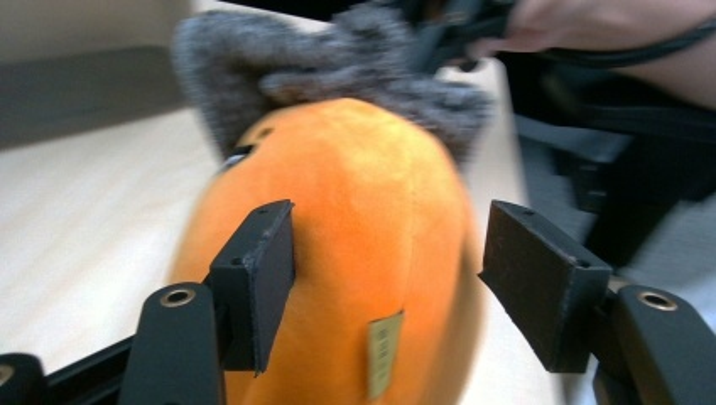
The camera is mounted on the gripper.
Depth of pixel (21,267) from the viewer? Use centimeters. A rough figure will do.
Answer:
20
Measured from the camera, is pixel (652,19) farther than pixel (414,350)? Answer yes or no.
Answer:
Yes
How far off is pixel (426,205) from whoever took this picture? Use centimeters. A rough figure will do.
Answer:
11
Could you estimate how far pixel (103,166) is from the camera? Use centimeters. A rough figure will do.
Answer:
25
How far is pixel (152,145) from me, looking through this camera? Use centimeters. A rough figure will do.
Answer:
27
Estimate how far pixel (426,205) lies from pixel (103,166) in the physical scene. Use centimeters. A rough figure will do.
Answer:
24
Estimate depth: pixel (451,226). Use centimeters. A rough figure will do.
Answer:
10
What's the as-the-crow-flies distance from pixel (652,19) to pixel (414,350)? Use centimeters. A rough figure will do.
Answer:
27
